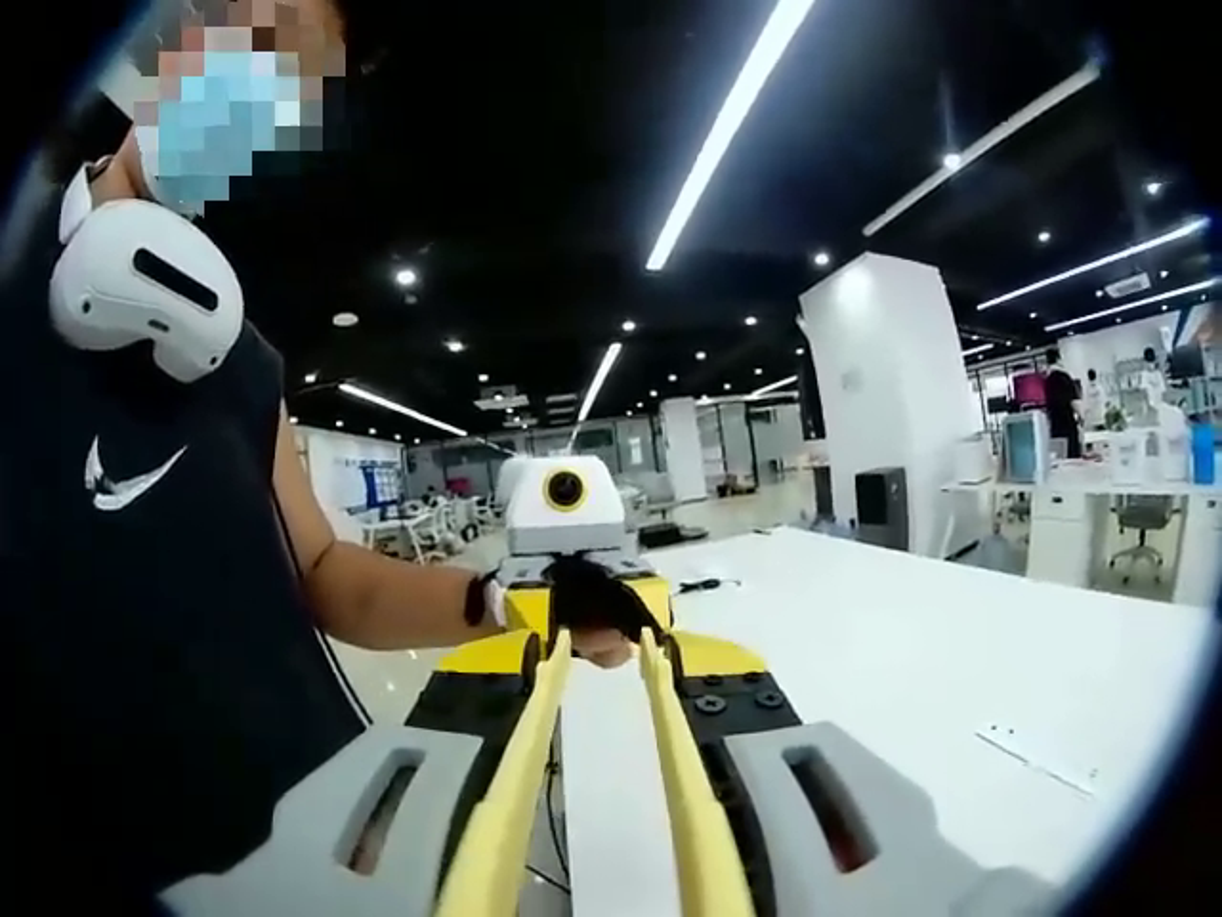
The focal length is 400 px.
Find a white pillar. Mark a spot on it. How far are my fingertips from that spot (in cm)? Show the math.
Where the fingertips would meet: pixel (638, 625), depth ≈ 12.8 cm
White pillar: pixel (684, 459), depth ≈ 523.9 cm
Ahead = object depth - fingertip depth = 523.9 - 12.8 = 511.1 cm
Right of the fingertips ≈ 103.2 cm
Down from the fingertips ≈ -6.5 cm
Total distance = sqrt(ahead^2 + right^2 + down^2) = sqrt(511.1^2 + 103.2^2 + (-6.5)^2) = 521.5 cm
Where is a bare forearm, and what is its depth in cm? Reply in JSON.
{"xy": [375, 602], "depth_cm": 32.0}
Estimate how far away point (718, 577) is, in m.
1.36
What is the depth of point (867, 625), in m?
0.74
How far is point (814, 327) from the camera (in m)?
3.17
